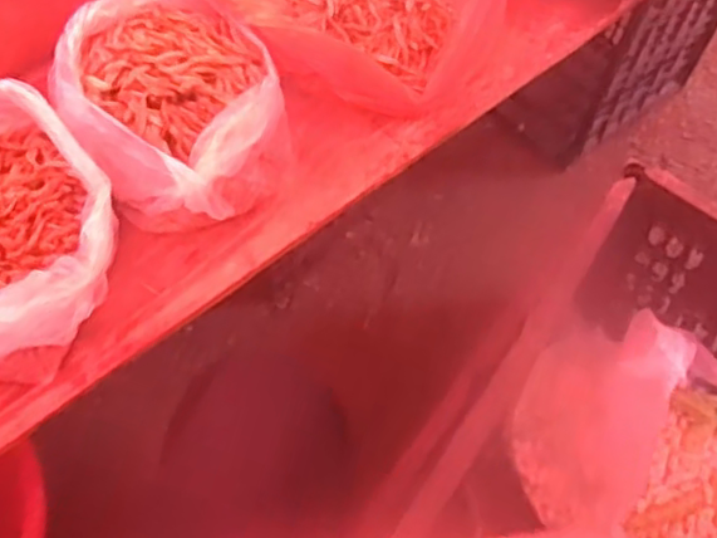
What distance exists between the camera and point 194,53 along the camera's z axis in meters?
0.658

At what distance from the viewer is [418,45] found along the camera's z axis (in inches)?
27.79

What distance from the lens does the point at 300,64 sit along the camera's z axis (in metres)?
0.684

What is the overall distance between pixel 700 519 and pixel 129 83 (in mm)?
575

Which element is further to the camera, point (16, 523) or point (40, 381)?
point (16, 523)

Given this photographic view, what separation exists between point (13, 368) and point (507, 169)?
2.769 feet

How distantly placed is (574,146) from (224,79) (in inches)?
28.06

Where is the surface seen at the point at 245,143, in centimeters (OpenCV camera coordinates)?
(-9.1, -10.2, 61.6)

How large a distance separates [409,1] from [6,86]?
0.359m

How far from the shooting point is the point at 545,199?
3.894 ft

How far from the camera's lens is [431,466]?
71.9cm

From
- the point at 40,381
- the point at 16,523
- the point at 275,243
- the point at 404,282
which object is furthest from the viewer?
the point at 404,282

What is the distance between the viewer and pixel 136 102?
0.631 metres

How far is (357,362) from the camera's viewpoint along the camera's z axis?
1.105 m

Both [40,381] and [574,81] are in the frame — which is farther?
[574,81]

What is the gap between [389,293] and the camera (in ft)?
3.772

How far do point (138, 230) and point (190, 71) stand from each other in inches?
5.54

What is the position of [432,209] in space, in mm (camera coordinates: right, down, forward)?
(111, -97, 1198)

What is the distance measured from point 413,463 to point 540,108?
722mm

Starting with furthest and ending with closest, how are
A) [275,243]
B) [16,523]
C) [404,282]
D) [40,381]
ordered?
[404,282]
[16,523]
[275,243]
[40,381]

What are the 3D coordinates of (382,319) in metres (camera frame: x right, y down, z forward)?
(0.032, 0.063, 1.133)

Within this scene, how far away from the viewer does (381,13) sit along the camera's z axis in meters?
0.691

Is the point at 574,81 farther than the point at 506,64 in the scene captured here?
Yes
